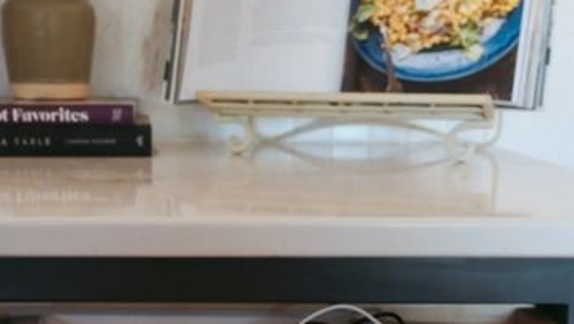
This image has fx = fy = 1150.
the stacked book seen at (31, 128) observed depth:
107.3 cm.
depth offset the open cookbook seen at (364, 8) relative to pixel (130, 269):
43.2 cm.
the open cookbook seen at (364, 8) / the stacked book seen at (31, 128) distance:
38.8 cm.
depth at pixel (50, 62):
115.4 cm.
